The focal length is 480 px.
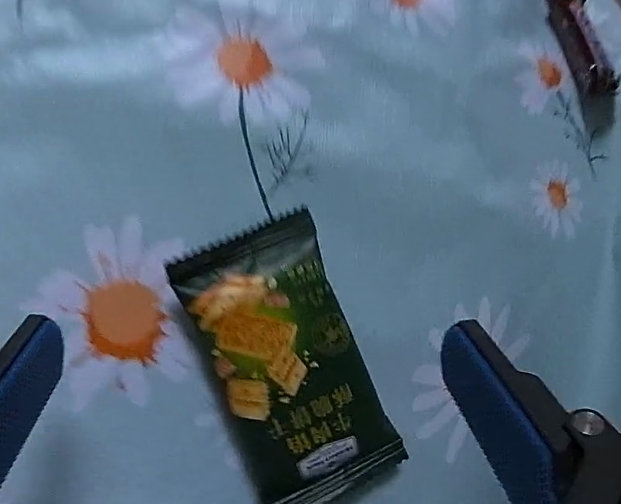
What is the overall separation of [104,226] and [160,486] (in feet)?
0.26

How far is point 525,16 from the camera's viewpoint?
235mm

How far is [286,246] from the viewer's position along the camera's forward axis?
5.75 inches

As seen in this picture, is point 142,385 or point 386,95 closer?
point 142,385

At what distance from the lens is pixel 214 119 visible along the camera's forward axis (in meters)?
0.15

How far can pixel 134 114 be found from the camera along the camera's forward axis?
138mm

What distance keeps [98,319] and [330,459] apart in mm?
81

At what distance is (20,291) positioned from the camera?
0.377ft

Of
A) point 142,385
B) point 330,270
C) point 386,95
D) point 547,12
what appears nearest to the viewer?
point 142,385

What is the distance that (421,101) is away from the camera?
18.5cm

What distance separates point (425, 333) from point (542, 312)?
0.211 ft

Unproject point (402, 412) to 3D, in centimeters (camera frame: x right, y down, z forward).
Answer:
(3.2, 5.4, 15.1)

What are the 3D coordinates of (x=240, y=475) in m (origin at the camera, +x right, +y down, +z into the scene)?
(-0.019, 0.066, 0.128)

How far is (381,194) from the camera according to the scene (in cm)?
16.7

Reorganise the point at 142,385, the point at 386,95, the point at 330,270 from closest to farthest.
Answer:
the point at 142,385 < the point at 330,270 < the point at 386,95

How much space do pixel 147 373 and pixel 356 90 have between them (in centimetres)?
12.5

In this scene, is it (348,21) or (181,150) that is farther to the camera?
(348,21)

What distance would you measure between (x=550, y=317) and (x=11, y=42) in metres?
0.24

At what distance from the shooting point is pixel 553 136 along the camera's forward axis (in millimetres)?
214

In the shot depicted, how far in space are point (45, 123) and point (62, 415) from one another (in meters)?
0.09

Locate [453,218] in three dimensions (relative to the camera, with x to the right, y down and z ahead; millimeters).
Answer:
(56, -12, 177)

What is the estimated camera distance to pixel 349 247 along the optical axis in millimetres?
157

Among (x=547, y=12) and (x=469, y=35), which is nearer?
(x=469, y=35)
